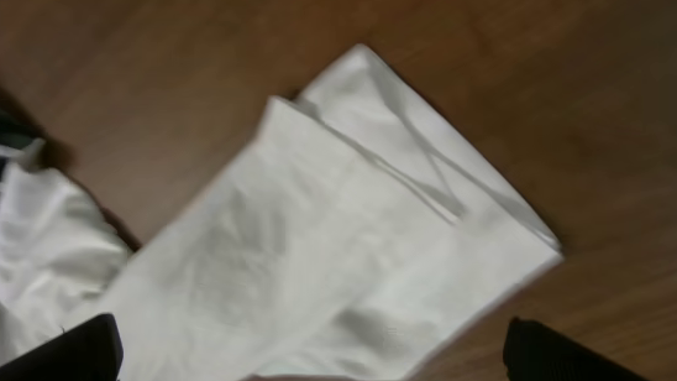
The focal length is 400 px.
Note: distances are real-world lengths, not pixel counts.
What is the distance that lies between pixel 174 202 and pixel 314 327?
120 millimetres

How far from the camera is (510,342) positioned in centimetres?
9.6

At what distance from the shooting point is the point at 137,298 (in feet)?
0.92

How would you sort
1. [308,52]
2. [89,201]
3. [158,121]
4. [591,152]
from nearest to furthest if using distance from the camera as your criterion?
[591,152] < [308,52] < [158,121] < [89,201]

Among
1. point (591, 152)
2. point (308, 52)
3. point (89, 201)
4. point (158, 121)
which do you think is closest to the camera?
point (591, 152)

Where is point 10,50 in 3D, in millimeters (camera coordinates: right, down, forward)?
(-237, -101, 276)

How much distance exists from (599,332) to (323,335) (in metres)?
0.14

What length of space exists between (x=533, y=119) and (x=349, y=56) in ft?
0.31

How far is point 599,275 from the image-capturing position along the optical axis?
193 mm

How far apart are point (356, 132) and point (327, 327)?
116 millimetres

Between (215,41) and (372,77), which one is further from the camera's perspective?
(215,41)

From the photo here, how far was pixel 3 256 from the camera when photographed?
0.998 feet

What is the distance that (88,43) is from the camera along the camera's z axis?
256 millimetres

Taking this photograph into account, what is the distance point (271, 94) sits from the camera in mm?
225

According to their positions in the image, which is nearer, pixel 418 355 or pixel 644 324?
pixel 644 324

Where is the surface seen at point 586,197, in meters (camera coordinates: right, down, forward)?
(0.114, 0.003, 0.189)

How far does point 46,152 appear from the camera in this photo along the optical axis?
28.4 cm

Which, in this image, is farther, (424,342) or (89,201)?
(89,201)

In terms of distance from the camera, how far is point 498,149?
196 mm

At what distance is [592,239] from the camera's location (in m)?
0.19

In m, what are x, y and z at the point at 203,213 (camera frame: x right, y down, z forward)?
(-0.086, 0.015, 0.251)

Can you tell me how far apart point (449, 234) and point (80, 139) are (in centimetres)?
25.2

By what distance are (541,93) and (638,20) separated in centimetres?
4.5
